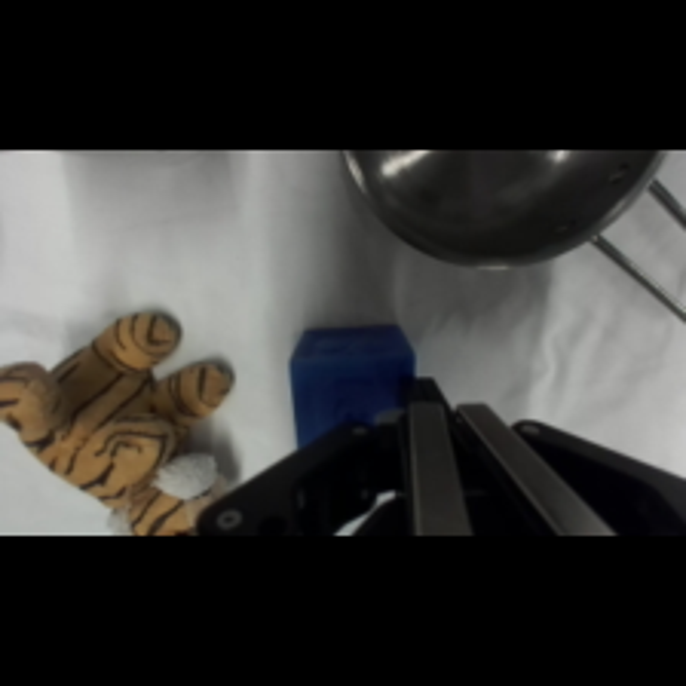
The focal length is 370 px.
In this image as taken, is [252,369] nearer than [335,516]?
No

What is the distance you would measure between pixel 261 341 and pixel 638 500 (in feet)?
0.595

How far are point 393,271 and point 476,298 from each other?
5.0 centimetres

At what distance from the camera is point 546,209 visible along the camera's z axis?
0.604 feet

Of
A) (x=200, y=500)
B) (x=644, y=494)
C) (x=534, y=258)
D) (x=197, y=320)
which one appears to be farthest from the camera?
(x=197, y=320)

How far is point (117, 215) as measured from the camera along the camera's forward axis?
202 mm

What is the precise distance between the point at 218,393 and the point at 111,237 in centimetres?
10.5

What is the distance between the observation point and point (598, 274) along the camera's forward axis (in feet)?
0.676

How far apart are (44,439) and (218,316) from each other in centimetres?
10.0

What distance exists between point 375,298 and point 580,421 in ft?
0.490

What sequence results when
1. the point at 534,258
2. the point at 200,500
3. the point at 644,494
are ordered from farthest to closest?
the point at 200,500 → the point at 534,258 → the point at 644,494

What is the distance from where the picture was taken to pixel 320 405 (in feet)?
0.560

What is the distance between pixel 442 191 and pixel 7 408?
217 millimetres

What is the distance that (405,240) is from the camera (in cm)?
16.2

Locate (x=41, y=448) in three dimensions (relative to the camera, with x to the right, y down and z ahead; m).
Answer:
(-0.143, 0.048, 0.175)

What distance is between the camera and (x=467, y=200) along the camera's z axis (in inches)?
7.66

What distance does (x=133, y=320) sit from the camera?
198 mm

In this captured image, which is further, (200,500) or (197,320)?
(197,320)

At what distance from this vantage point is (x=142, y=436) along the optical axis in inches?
6.50

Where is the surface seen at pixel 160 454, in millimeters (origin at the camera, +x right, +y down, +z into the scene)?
(-83, 49, 168)

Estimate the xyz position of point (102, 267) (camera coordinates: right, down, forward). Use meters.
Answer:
(-0.137, -0.045, 0.209)

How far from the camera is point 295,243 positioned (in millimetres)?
204

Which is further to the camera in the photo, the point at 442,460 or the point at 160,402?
the point at 160,402
